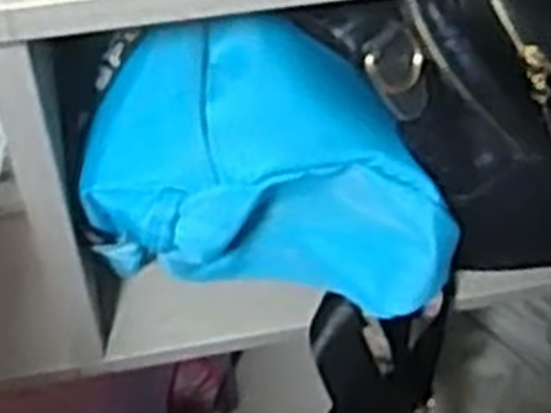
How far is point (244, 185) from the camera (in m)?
0.482
